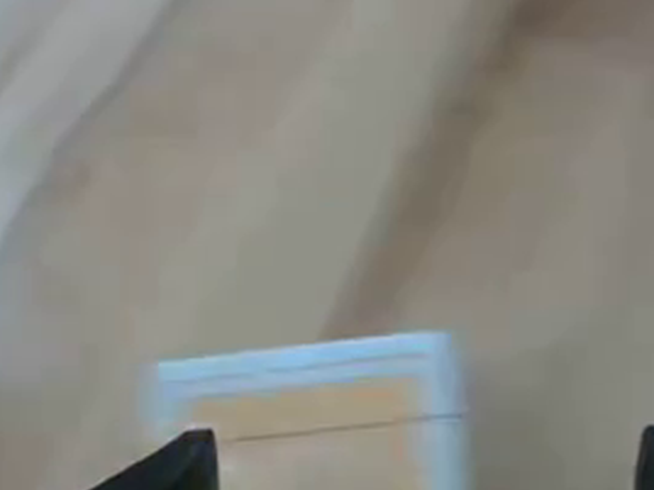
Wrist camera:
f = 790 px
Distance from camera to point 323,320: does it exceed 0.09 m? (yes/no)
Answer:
yes
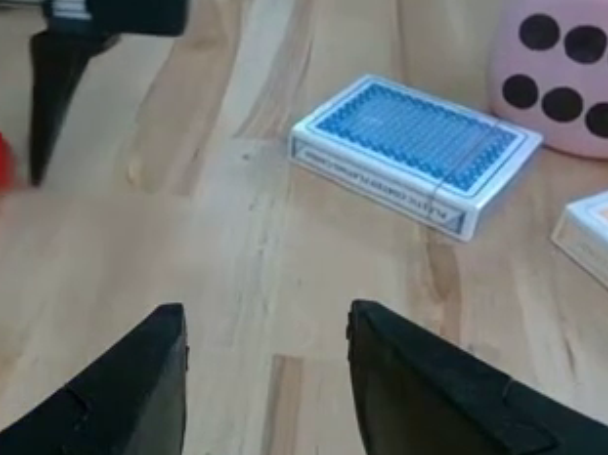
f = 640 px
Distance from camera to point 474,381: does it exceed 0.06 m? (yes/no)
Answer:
yes
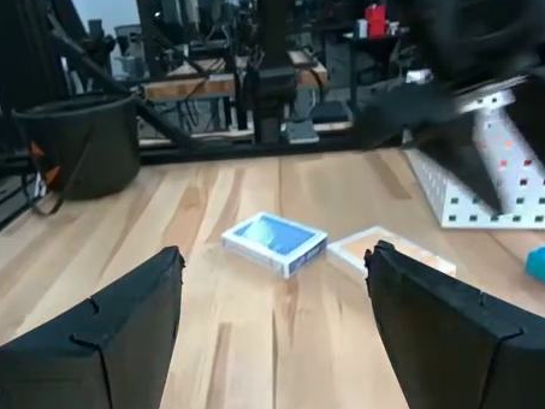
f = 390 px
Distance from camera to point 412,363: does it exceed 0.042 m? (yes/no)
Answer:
yes
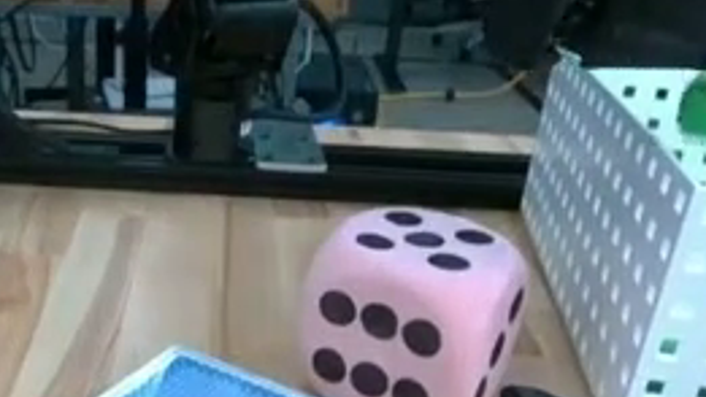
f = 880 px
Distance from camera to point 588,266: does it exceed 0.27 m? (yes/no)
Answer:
yes
